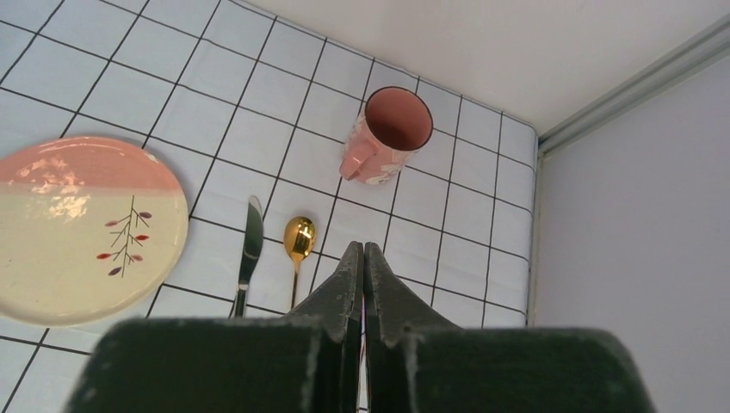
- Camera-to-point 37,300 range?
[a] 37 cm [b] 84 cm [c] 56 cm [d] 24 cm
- a
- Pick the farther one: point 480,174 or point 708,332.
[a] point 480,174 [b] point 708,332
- a
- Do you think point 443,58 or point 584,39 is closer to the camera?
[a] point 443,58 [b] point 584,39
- b
